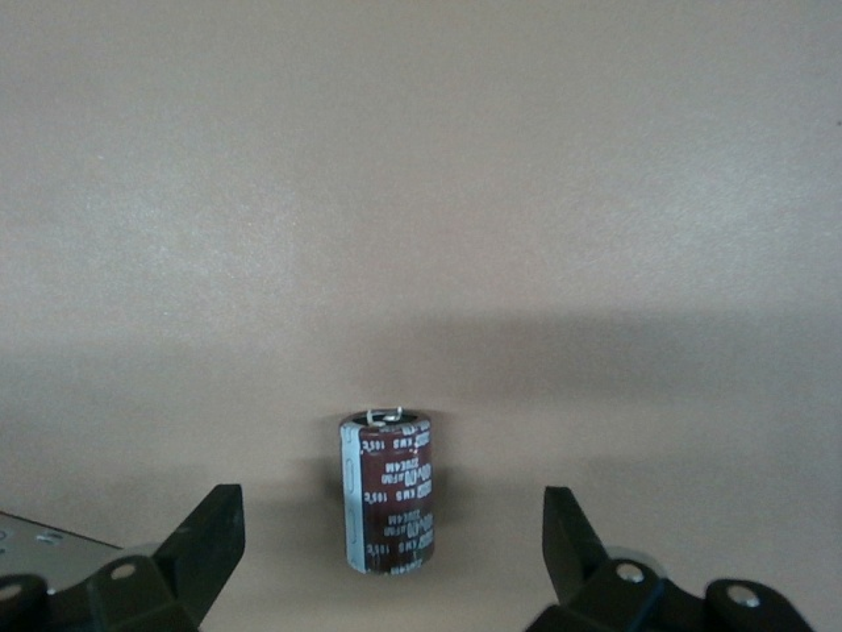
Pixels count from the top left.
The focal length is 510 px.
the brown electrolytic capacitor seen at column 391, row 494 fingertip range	1.2 cm.
